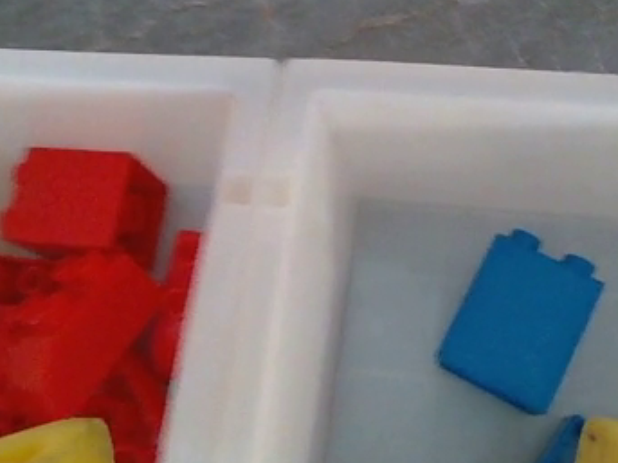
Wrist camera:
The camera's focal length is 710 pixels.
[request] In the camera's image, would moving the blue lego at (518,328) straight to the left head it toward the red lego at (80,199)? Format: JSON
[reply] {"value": "yes"}
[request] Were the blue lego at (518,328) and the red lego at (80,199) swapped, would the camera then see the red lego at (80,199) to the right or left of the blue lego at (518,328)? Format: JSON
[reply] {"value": "right"}
